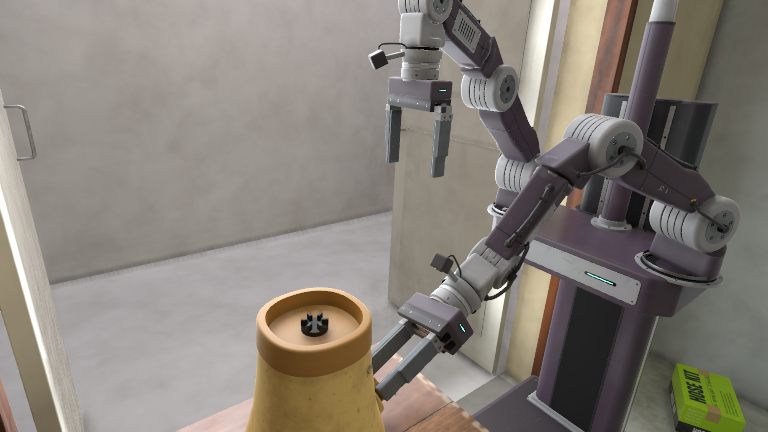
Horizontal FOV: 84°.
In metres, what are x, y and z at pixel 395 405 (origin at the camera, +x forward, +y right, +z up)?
(0.655, 0.018, -0.289)

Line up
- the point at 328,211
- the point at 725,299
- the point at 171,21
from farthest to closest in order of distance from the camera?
1. the point at 328,211
2. the point at 171,21
3. the point at 725,299

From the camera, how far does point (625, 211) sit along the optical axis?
1.011 meters

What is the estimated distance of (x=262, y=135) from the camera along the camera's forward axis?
2.830m

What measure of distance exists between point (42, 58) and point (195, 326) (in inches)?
57.96

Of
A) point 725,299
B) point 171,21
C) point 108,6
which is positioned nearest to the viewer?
point 725,299

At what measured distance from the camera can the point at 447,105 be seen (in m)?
0.693

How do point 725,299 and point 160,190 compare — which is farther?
point 160,190

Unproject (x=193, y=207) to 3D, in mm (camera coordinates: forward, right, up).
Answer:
(2695, -1197, 53)

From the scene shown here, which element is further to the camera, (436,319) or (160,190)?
(160,190)

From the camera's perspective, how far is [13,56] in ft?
6.505

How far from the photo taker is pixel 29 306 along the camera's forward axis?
0.741m

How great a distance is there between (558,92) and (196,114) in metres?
2.030

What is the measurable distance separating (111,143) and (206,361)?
1.335m

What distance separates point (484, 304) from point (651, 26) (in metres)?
1.179

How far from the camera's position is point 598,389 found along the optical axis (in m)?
1.193

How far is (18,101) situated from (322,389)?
7.927ft

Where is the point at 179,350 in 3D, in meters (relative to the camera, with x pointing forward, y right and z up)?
(1.892, -0.902, -0.593)

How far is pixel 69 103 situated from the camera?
85.06 inches

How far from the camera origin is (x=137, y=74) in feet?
7.548

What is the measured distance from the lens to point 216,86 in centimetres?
256.3

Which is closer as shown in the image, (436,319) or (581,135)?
(436,319)

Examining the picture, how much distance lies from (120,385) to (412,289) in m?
1.297
